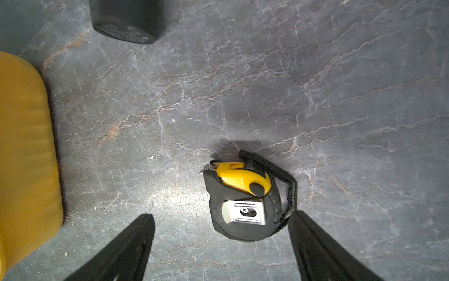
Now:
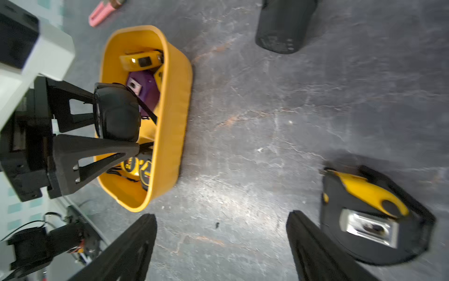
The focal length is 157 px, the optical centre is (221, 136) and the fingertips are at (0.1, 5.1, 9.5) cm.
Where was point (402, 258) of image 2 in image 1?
[275, 229]
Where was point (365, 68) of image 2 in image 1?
[224, 53]
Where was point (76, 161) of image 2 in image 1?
out of view
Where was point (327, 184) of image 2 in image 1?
[206, 182]
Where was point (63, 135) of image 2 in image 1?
out of view
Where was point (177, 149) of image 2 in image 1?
[48, 184]
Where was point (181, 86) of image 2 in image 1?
[21, 106]
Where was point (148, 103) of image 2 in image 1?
out of view
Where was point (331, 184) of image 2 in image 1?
[209, 181]
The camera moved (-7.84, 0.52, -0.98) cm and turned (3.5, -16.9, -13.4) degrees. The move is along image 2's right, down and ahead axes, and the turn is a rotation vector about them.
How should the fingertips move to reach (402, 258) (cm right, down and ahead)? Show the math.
Same point in image 1: (275, 229)
Lens distortion: small
With the camera's turn undone = (275, 229) rotated by (-3.5, 16.9, 13.4) degrees = (307, 275)
Disparity in x = 307 - 402 = -95 px
Pixels from centre = 307 - 221 = 86 px
Depth = (focal length * move right - pixels from centre * move ahead) / disparity = (157 * (-7.84) - 86 * (-0.98)) / (-95) = (-1230.88 - (-84.28)) / (-95) = -1146.6 / (-95) = 12.1 cm
Right of the camera ≈ 14.0 cm
Down from the camera ≈ 8.7 cm
From the fingertips = (right, down, depth) - fingertips = (14.0, 8.7, 12.1) - (0.1, 5.1, 9.5) = (13.9, 3.6, 2.6) cm
Would closing now pinch that exact spot? no
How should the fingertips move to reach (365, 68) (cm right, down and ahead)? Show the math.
Same point in image 1: (224, 53)
Lens distortion: small
With the camera's turn undone = (224, 53) rotated by (-3.5, 16.9, 13.4) degrees = (290, 68)
Disparity in x = 290 - 365 = -75 px
Pixels from centre = 290 - 221 = 69 px
Depth = (focal length * move right - pixels from centre * move ahead) / disparity = (157 * (-7.84) - 69 * (-0.98)) / (-75) = (-1230.88 - (-67.62)) / (-75) = -1163.26 / (-75) = 15.5 cm
Right of the camera ≈ 14.3 cm
Down from the camera ≈ -6.3 cm
From the fingertips = (right, down, depth) - fingertips = (14.3, -6.3, 15.5) - (0.1, 5.1, 9.5) = (14.2, -11.4, 6.0) cm
Would closing now pinch that exact spot? no
